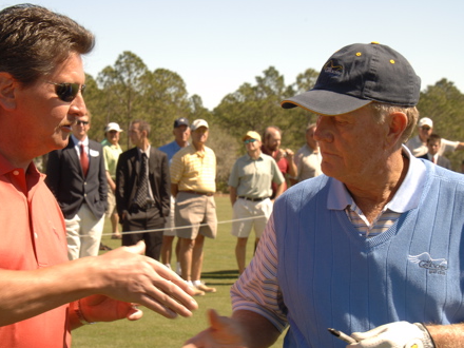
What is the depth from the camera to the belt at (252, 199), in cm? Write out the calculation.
Opposite edges: (238, 197), (267, 198)
Actual size parallel to the image plane: about 31.8 cm
Size in the image = sqrt((267 - 238)^2 + (198 - 197)^2) = 29 px
Focal length: about 1200 px
Depth = focal length * actual size / size in the image = 1200 * 31.8 / 29 = 1315.9 cm
